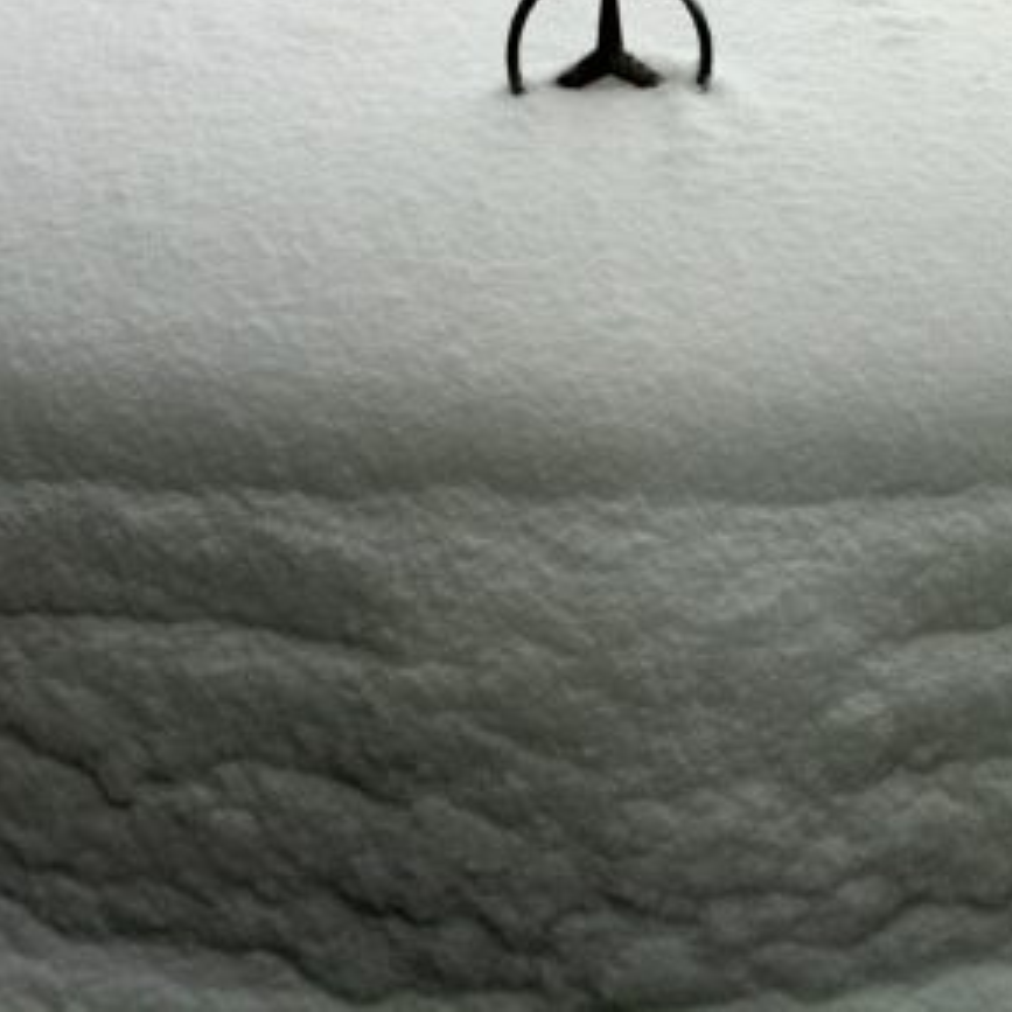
the hood ornament near <604, 29> distance to camera: 781mm
